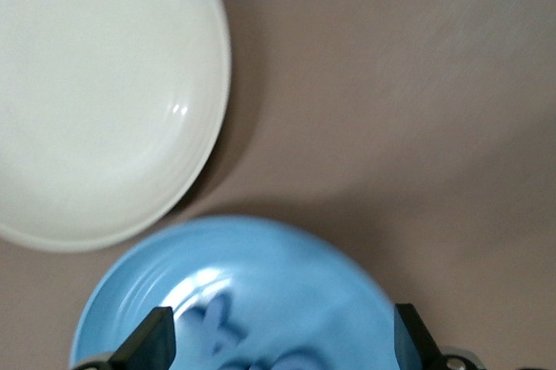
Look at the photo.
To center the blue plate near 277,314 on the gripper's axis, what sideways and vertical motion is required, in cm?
left by 0.8 centimetres, down by 2.8 centimetres
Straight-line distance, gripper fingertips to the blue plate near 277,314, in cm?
5.7 centimetres
